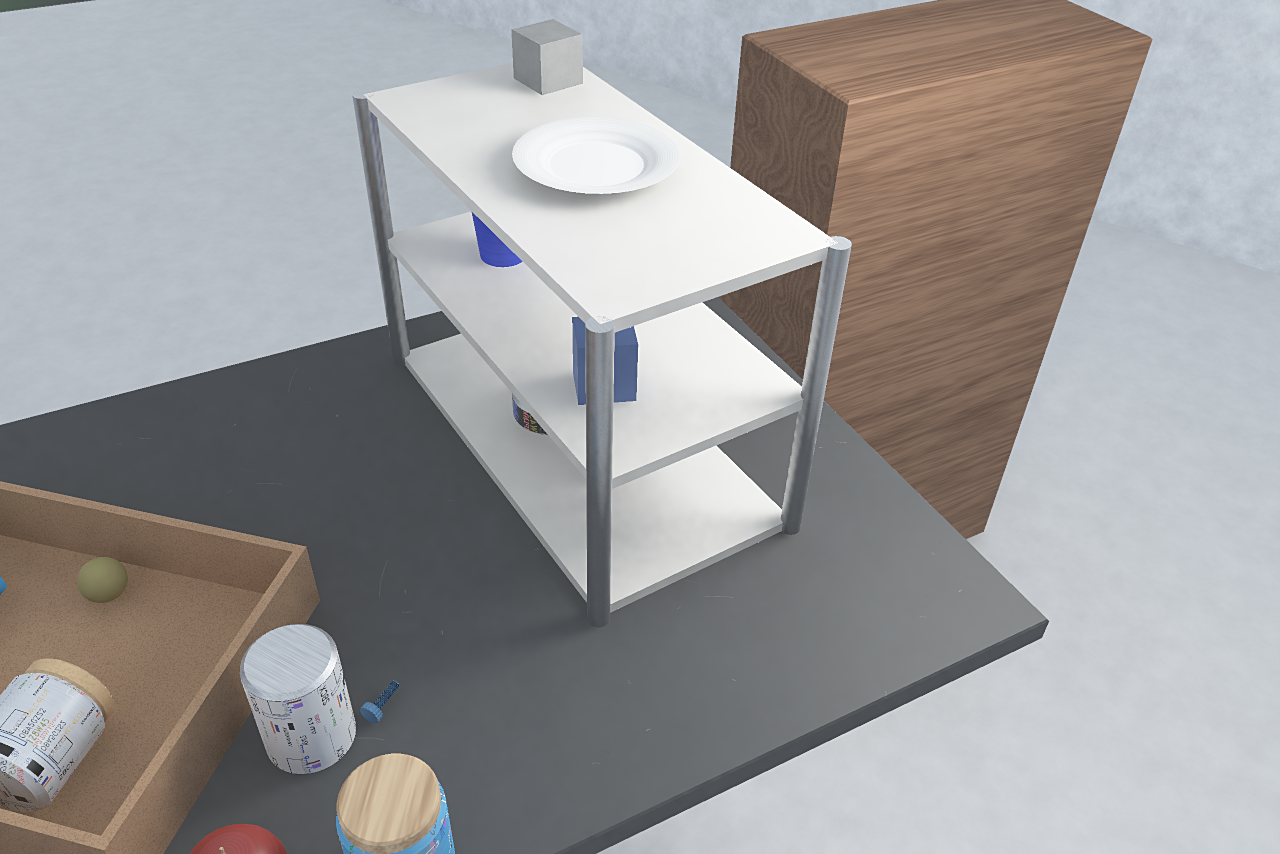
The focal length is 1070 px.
what is distance of the plate @ [596, 155] to the camera

38.9 inches.

How much distance lies between the jar @ [47, 730] and the plate @ [596, 155], point to point?

26.0 inches.

If you measured from the camera, would point [35, 539] or the bolt @ [374, 709] be closer?

The bolt @ [374, 709].

Find the distance between the block @ [547, 56] and the camera.

42.3 inches.

Depth to the jar @ [47, 730], please.

32.4 inches.

Point [1072, 611] is less than 40 inches from camera, true? Return a boolean.

False

Depth of point [485, 450] from the viewer?

46.1 inches.

